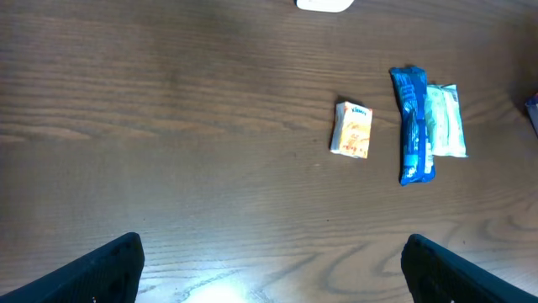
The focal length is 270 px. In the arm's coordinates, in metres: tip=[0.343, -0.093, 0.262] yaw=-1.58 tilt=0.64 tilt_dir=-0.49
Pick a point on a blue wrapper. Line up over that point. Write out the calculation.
Blue wrapper: at (409, 80)
Where the gripper would land: (201, 197)
Offset right in the picture ≈ 0.322 m
Offset up in the picture ≈ 0.186 m
Picture right, in the arm's axes = (cos(yaw), sin(yaw)) = (cos(-1.58), sin(-1.58)) = (-0.009, -1.000)
Picture up, in the arm's axes = (-sin(yaw), cos(yaw)) = (1.000, -0.009)
Move = offset right × picture right + offset up × picture up = 0.322 × (-0.009, -1.000) + 0.186 × (1.000, -0.009) = (0.183, -0.324) m
Target = tip + move = (0.343, -0.093) + (0.183, -0.324) = (0.526, -0.417) m
Length of the move = √(0.183² + (-0.324)²) = 0.372 m
Lined up already (within 0.02 m)? 0.372 ≥ 0.02, so no
